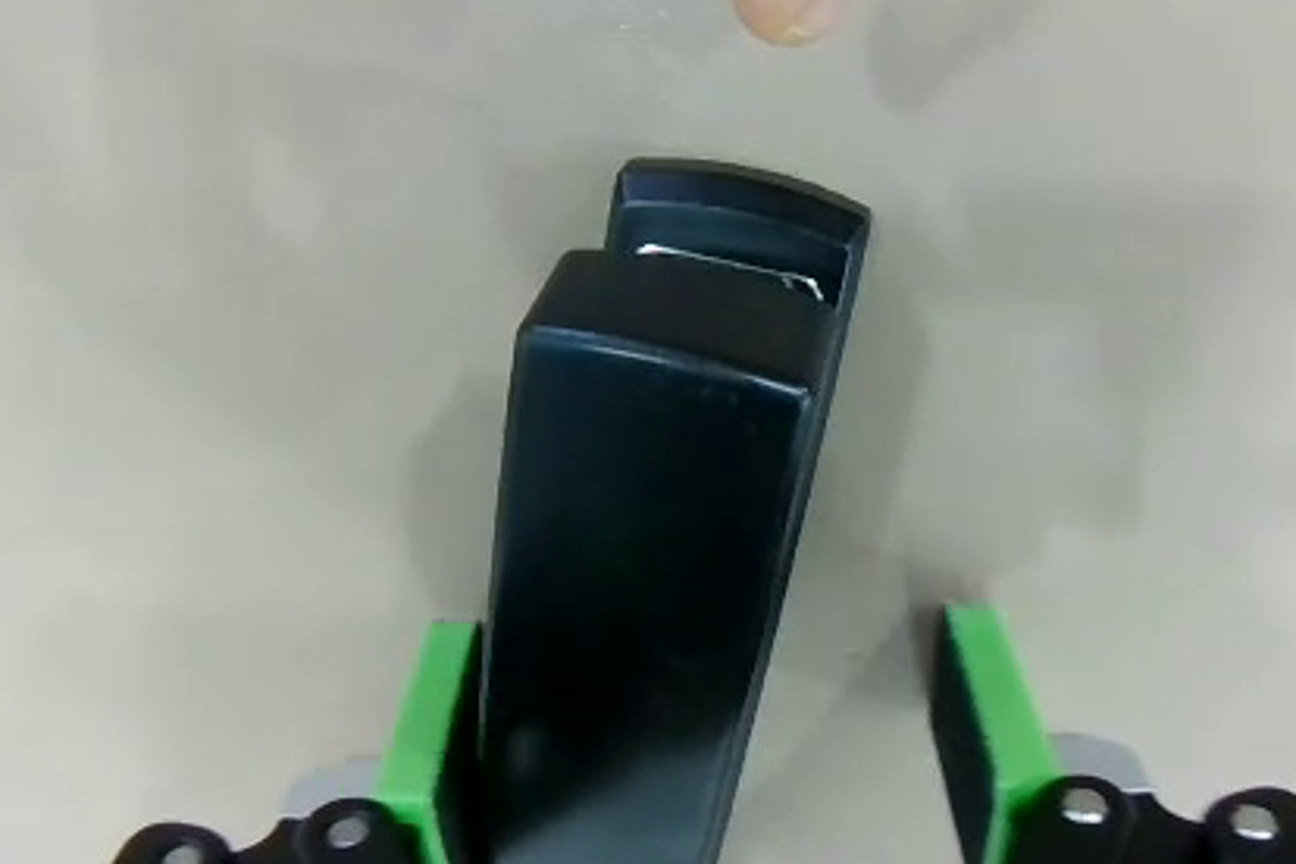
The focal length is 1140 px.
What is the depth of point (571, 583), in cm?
10.3
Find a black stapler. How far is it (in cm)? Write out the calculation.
Location: (649, 640)
Edges: (493, 556), (777, 623)
Size in the image = √((777 − 493)² + (623 − 556)²) = 292 px
Physical size ≈ 2.7 cm
Distance = focal length × physical size ÷ size in the image = 1140 × 2.7 ÷ 292 = 10.5 cm
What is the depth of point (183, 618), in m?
0.18
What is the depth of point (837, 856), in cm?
17.1
